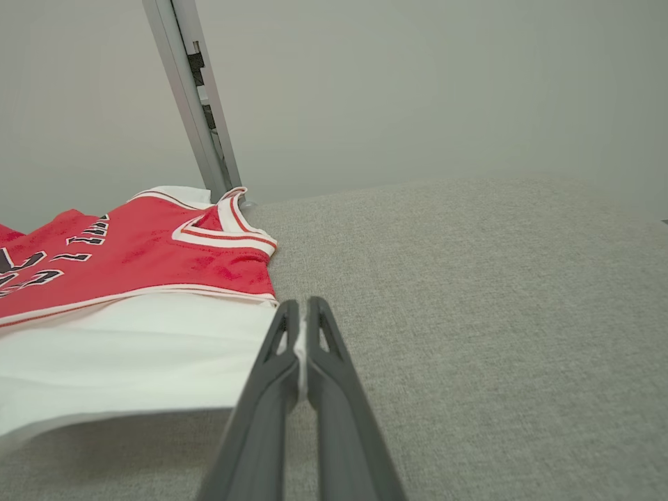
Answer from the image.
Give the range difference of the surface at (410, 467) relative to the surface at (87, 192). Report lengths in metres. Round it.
-0.45
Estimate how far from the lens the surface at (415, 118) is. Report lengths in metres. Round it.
0.61
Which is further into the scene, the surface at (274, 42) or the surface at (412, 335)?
surface at (274, 42)
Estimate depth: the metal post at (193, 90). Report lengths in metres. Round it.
0.55
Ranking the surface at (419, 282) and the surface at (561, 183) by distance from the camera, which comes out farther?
surface at (561, 183)
